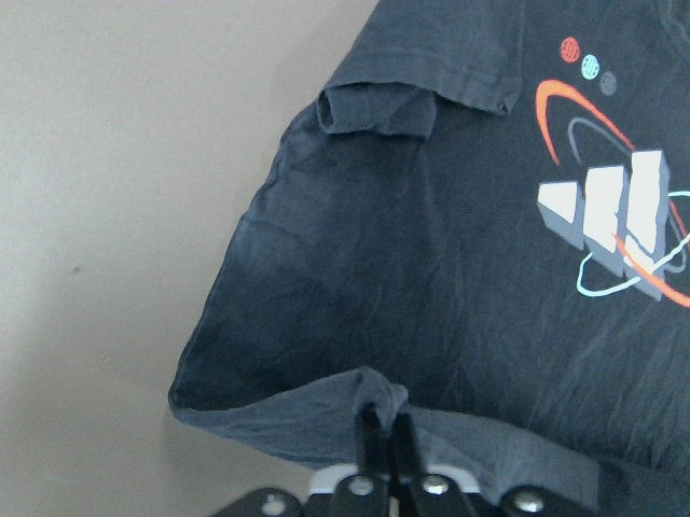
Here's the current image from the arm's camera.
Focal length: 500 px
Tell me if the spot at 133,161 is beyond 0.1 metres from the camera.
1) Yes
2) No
1
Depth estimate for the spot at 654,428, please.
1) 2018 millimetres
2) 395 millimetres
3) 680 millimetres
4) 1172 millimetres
2
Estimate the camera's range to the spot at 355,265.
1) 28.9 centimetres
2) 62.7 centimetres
1
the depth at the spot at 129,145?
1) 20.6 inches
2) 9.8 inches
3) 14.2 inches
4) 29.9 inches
2
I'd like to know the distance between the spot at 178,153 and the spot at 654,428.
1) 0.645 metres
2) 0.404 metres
2
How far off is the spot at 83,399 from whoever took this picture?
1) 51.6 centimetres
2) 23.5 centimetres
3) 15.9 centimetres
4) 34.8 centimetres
2
